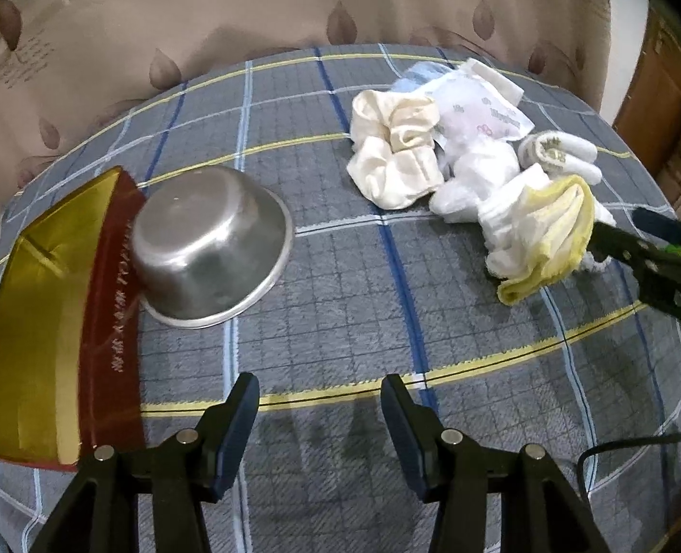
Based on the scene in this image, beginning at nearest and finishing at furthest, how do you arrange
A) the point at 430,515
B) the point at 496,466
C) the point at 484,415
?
the point at 496,466 → the point at 430,515 → the point at 484,415

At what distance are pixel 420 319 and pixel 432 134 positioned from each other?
14.3 cm

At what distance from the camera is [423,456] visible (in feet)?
0.221

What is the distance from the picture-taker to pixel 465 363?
0.477 ft

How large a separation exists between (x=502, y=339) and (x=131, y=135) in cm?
47.7

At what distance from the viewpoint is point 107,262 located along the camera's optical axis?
0.475 ft

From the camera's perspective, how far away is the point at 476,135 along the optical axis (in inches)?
7.57

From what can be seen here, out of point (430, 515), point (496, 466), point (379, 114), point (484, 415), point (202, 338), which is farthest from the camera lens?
point (379, 114)

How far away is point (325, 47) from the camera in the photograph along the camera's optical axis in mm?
359

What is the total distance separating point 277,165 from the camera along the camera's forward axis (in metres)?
0.234

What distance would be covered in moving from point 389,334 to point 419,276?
0.137 feet

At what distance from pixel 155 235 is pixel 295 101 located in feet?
0.776

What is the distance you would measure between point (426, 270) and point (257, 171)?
16.0 centimetres

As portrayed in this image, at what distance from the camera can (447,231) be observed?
0.191 metres

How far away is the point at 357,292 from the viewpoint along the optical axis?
6.68 inches

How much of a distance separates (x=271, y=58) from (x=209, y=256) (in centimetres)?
38.4

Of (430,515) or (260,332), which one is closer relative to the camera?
(430,515)

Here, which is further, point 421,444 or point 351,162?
point 351,162

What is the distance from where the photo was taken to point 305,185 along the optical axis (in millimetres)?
219

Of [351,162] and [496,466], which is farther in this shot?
[351,162]

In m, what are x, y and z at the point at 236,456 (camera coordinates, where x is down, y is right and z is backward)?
(0.056, -0.032, -0.075)

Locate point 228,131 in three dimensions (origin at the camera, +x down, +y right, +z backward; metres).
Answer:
(-0.158, -0.116, -0.272)

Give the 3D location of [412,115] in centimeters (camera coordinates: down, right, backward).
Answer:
(-11.2, 5.1, -17.8)
